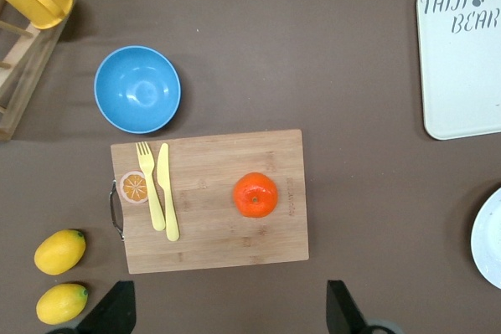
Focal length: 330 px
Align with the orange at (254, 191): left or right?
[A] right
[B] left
[A] right
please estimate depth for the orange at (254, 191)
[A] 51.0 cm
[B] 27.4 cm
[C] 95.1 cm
[A] 51.0 cm
